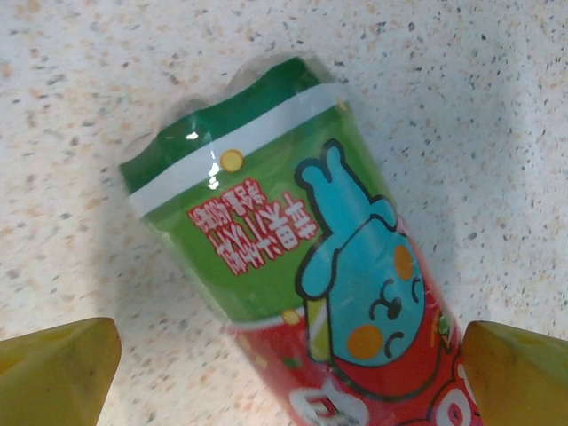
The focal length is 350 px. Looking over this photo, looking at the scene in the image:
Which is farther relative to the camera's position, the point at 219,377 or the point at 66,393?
the point at 219,377

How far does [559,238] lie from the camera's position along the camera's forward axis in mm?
182

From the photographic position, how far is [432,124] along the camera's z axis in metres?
0.153

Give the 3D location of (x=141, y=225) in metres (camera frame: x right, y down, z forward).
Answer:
(-0.049, 0.005, 0.118)

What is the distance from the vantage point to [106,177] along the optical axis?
0.114m

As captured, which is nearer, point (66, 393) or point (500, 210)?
point (66, 393)

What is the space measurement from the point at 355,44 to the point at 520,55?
0.091 metres

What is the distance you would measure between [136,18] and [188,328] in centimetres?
10.8

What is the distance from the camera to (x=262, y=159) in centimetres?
7.4

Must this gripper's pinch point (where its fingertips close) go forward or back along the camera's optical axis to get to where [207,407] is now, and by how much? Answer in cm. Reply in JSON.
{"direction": "forward", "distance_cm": 3.6}

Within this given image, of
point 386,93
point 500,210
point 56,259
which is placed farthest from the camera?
point 500,210

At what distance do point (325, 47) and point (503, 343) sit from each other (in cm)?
11.6

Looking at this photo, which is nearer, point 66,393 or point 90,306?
point 66,393

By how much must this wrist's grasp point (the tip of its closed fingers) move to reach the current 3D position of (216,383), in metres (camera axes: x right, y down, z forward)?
(-0.027, 0.030, 0.036)

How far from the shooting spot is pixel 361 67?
0.140 metres

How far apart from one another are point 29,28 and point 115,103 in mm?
31

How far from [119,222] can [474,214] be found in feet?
0.503

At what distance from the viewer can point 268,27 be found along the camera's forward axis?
0.128 m

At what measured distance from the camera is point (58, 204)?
0.110 meters

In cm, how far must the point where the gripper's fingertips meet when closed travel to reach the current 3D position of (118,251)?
6.5

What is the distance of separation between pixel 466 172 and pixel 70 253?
0.165m

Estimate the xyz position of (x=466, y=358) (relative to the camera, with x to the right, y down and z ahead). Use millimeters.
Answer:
(49, 39, 92)

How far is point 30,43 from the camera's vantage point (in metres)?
0.105

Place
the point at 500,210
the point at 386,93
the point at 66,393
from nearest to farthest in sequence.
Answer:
1. the point at 66,393
2. the point at 386,93
3. the point at 500,210

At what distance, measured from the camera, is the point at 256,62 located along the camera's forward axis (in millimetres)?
127

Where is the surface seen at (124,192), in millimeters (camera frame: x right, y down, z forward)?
(-54, -7, 116)

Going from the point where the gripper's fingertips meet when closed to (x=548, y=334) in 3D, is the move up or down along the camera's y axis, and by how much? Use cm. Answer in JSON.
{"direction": "down", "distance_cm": 3.1}
